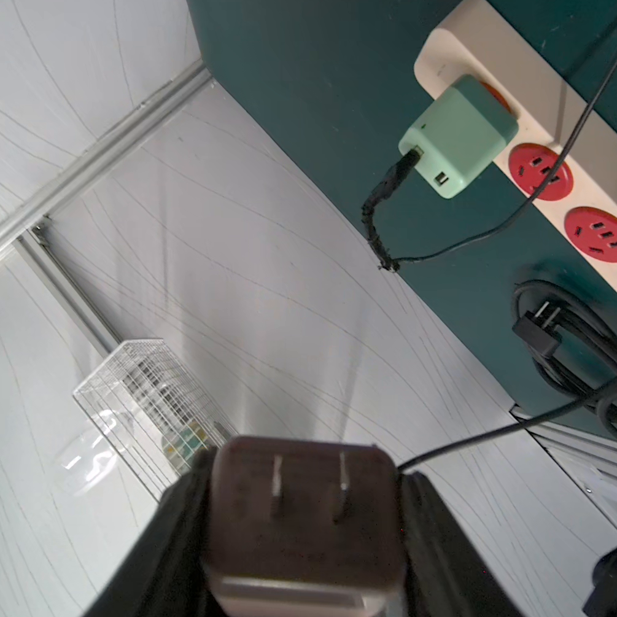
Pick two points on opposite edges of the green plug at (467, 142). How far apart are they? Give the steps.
Actual size ≈ 4.1 cm
Opposite edges: (430, 105), (489, 164)
Size in pixels = √((489 - 430)² + (164 - 105)²) = 83 px
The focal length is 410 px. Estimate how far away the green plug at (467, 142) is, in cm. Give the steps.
Distance = focal length × actual size / size in pixels = 410 × 4.1 / 83 = 20.3 cm
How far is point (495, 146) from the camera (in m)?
0.211
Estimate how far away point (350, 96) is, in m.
0.390
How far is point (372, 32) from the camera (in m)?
0.308
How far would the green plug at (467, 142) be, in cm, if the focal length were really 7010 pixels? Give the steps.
Distance = focal length × actual size / size in pixels = 7010 × 4.1 / 83 = 346.3 cm
